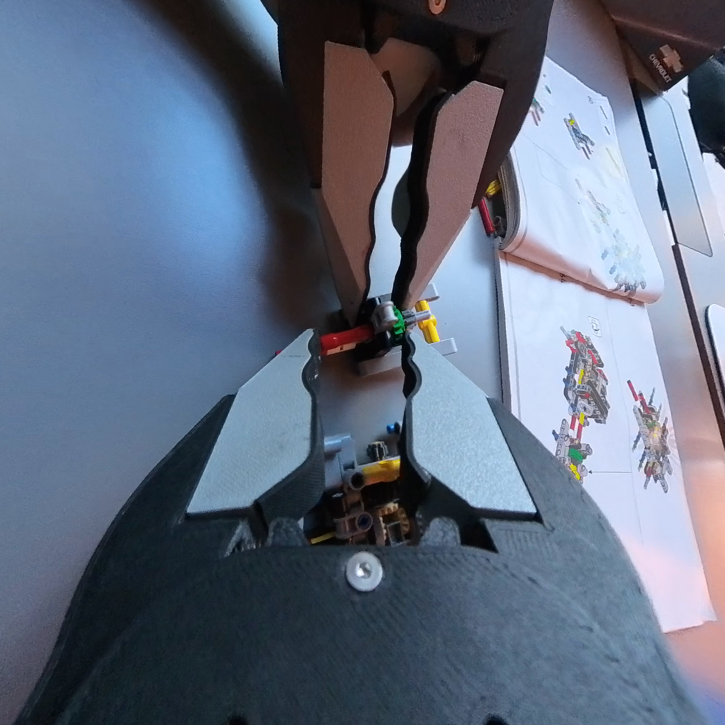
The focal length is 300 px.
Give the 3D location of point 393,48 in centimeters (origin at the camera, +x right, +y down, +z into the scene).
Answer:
(1.2, -11.7, 11.3)

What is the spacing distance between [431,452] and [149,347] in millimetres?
122

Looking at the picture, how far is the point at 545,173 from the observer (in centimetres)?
25.7

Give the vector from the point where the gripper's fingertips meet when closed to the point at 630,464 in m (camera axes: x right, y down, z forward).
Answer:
(0.209, 0.093, 0.084)

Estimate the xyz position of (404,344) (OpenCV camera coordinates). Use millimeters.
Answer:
(17, -8, 126)

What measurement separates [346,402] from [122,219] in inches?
5.13

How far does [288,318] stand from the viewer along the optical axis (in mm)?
154

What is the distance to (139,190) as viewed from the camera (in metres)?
0.139

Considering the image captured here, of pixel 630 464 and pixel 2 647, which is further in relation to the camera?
pixel 630 464

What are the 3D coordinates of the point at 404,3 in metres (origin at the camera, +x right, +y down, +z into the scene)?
(0.013, -0.109, 0.092)

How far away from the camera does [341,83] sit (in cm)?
10.1

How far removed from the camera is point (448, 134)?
0.115 metres

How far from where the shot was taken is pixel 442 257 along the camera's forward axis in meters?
0.140

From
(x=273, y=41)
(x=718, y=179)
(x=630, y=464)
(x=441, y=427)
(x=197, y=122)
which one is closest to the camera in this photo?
(x=441, y=427)

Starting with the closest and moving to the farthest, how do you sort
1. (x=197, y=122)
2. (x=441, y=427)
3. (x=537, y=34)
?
(x=441, y=427), (x=537, y=34), (x=197, y=122)

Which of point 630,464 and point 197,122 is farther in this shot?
point 630,464

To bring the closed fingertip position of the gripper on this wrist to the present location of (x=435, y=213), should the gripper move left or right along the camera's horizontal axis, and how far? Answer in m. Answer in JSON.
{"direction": "right", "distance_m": 0.031}

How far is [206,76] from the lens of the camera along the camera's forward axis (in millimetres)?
163

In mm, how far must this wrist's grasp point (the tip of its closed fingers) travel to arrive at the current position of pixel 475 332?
93

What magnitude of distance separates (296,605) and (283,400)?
2.13 inches

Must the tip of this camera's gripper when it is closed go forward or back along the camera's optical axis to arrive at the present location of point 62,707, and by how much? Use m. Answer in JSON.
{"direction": "back", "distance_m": 0.113}

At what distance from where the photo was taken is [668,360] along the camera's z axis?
0.298 metres

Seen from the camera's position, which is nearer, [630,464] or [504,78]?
[504,78]

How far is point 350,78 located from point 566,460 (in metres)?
0.241

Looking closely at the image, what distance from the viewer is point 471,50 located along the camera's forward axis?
105 millimetres

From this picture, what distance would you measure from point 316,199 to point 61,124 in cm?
11.9

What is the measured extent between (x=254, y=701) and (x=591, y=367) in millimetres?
284
